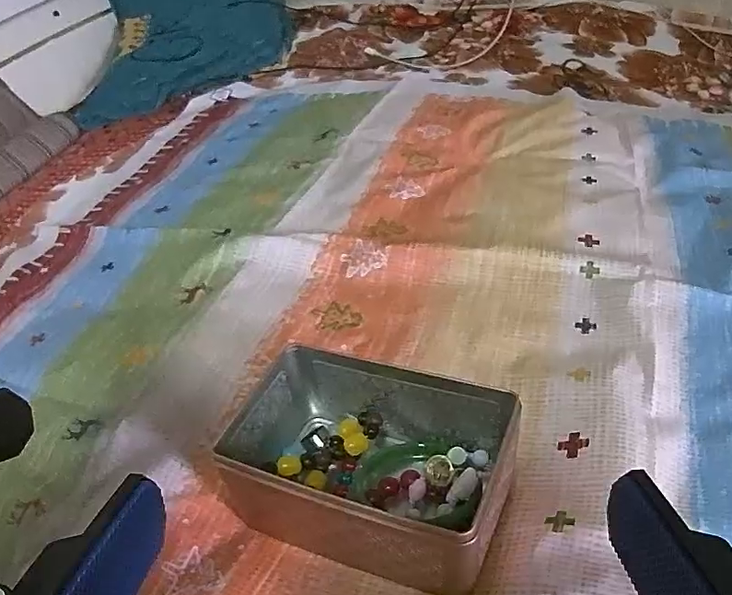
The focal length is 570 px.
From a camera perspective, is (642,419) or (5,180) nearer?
(642,419)

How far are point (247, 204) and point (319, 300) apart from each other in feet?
0.640

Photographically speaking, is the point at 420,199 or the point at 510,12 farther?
the point at 510,12

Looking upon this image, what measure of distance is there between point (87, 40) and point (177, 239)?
33.39 inches

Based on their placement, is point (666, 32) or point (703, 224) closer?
point (703, 224)

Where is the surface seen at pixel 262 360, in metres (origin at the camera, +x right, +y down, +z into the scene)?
(-0.076, 0.046, 0.409)

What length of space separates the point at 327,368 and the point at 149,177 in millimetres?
516

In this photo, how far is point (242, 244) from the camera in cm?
52.0

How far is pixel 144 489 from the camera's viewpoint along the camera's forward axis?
0.101 meters

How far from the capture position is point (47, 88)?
993 mm

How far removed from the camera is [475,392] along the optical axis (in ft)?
0.967

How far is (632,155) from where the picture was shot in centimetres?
59.5

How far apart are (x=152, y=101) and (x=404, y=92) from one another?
0.464 metres

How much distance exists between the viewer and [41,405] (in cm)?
40.0

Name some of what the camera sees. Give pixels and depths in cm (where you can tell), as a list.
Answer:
- open metal tin (359,545): 26.2 cm
- green bangle (387,468)

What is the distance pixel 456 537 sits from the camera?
22.3cm

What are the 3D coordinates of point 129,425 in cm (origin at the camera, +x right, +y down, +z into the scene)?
(-16.9, 8.8, 37.0)

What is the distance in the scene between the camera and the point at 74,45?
3.417 feet
